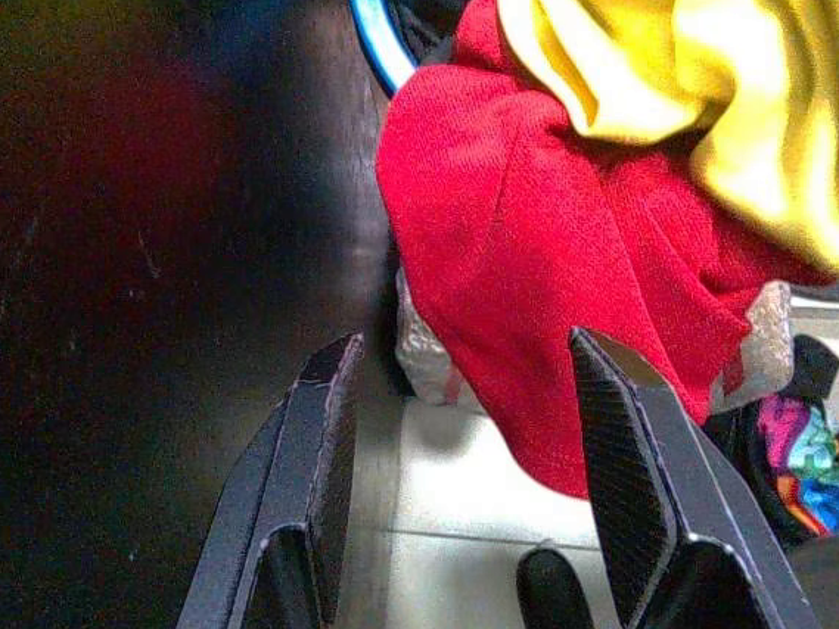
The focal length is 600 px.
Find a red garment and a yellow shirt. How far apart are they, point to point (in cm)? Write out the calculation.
Red garment: pixel (537, 230), depth ≈ 17.5 cm
Yellow shirt: pixel (664, 31), depth ≈ 16.5 cm
Gap across the image ≈ 6.4 cm
Depth gap = 17.5 - 16.5 = 1.0 cm
Distance = sqrt(gap across the image^2 + depth gap^2) = sqrt(6.4^2 + 1.0^2) = 6.5 cm
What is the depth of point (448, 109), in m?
0.199
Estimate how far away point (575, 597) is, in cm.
58.4
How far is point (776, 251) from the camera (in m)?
0.164
